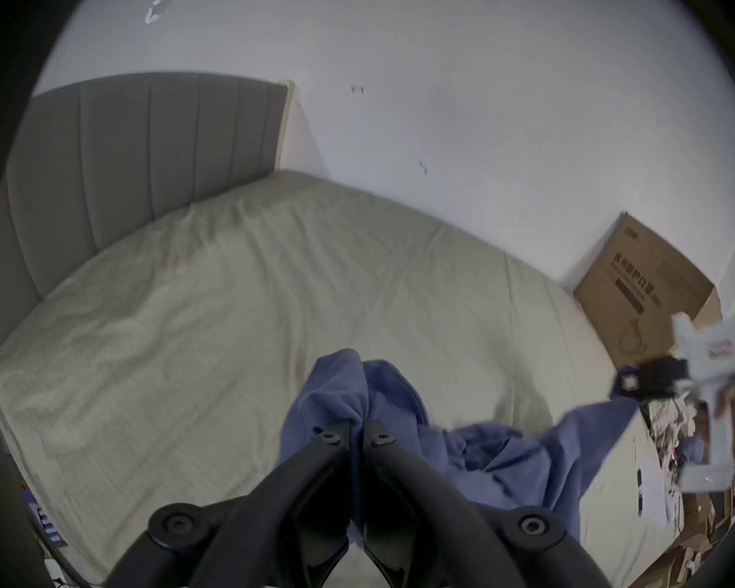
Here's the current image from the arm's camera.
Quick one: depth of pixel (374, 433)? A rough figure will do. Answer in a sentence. I'd estimate 0.08 m.
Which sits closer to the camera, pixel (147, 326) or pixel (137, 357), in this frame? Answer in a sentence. Pixel (137, 357) is the nearer one.
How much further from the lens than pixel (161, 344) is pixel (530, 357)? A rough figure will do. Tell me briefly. About 0.21 m.
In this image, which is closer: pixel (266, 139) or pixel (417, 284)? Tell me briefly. pixel (417, 284)
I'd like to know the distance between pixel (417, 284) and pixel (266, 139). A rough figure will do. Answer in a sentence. That's roughly 0.77 m.
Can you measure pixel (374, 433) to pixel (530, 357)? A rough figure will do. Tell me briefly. Just about 0.50 m.
